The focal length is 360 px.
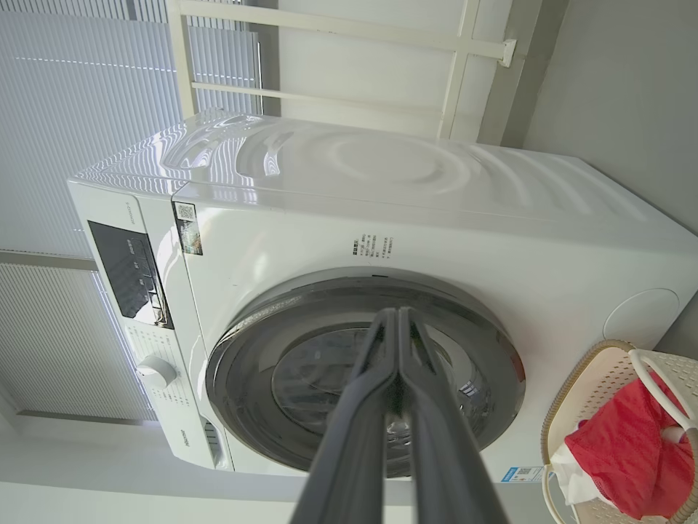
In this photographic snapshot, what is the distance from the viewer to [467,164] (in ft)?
2.080

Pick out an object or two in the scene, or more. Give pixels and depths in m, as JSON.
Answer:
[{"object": "machine", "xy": [430, 219], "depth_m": 0.425}]

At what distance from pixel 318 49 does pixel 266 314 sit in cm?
105.3

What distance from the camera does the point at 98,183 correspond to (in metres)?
0.437

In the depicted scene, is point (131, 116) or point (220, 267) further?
point (131, 116)

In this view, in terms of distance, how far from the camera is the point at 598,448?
0.426 m

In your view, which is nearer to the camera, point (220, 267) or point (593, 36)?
point (220, 267)

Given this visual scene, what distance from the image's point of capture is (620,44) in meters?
0.700

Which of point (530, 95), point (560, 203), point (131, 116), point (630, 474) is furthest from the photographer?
point (131, 116)

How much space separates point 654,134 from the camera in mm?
579

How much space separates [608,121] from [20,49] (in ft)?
5.973

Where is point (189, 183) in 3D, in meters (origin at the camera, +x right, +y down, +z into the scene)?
(-0.191, -0.093, 0.457)

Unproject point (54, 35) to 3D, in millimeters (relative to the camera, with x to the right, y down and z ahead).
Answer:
(-984, -757, 1295)

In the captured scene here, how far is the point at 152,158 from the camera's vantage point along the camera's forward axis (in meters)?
0.518

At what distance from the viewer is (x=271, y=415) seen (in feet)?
1.918

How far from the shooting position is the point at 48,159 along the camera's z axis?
4.807 feet

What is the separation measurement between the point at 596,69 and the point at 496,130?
37.7 centimetres

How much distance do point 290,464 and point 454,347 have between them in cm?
38.7
